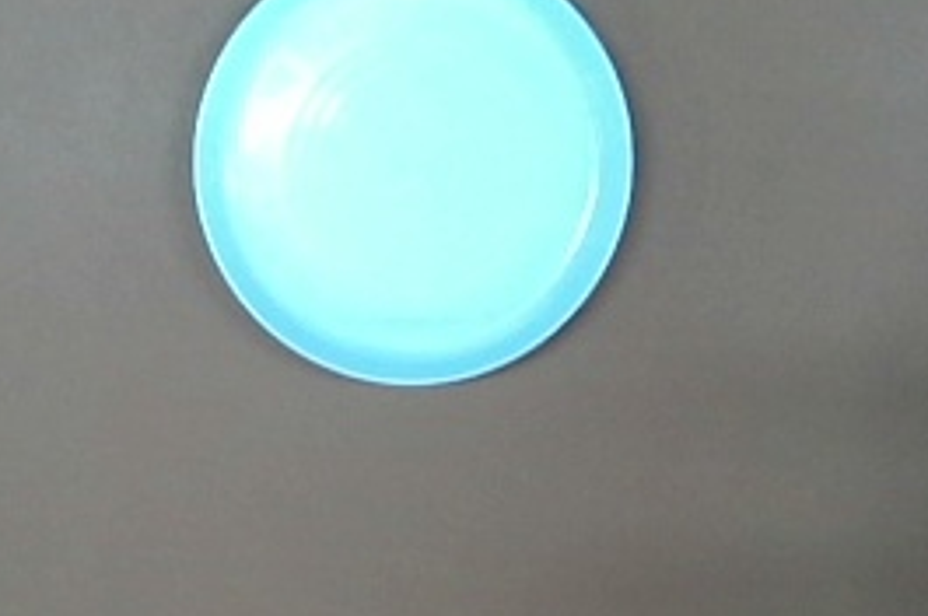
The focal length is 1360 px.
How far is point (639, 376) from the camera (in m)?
0.60
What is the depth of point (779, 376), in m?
0.60
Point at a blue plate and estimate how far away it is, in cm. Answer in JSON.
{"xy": [411, 117], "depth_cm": 58.0}
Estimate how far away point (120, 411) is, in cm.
61.6
